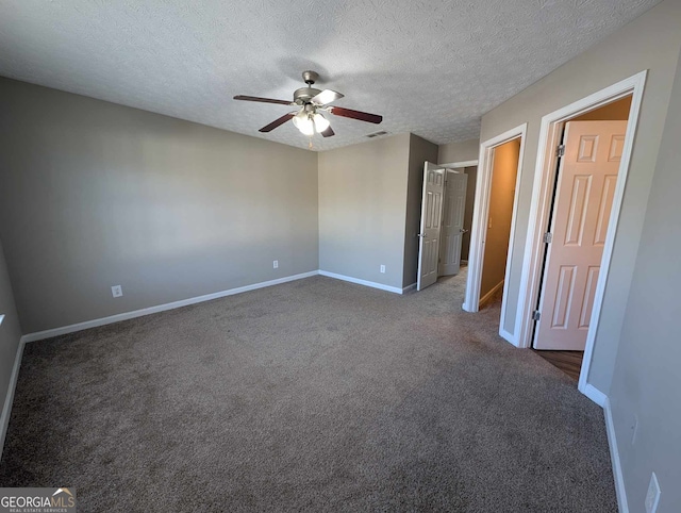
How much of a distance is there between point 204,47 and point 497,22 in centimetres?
194

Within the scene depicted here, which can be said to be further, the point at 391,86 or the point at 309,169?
the point at 309,169

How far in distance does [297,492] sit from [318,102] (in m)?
2.53

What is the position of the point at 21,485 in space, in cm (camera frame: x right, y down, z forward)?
(-153, 110, 123)

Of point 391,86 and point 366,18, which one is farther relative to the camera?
point 391,86

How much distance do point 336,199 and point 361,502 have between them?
4.26 metres

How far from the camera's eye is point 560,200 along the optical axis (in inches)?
87.7

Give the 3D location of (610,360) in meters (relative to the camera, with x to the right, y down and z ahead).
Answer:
(1.78, 0.68, 1.69)

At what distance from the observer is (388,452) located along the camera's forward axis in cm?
142

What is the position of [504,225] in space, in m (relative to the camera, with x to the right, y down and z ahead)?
(2.63, -0.50, 4.11)

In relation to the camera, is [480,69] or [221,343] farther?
[221,343]

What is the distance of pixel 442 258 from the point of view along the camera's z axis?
5.14 metres

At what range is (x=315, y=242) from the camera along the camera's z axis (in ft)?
17.0

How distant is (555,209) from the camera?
88.6 inches

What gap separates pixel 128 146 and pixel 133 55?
4.32ft

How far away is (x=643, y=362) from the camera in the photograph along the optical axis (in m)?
1.18

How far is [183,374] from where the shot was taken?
2.11 metres

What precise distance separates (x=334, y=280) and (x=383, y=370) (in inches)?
111

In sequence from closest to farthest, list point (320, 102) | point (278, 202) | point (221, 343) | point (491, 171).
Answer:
point (320, 102) < point (221, 343) < point (491, 171) < point (278, 202)

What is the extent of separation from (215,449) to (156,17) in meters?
2.56

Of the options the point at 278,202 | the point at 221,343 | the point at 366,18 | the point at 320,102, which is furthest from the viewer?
the point at 278,202

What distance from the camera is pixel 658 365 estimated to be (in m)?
1.05

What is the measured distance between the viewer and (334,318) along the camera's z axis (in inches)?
125
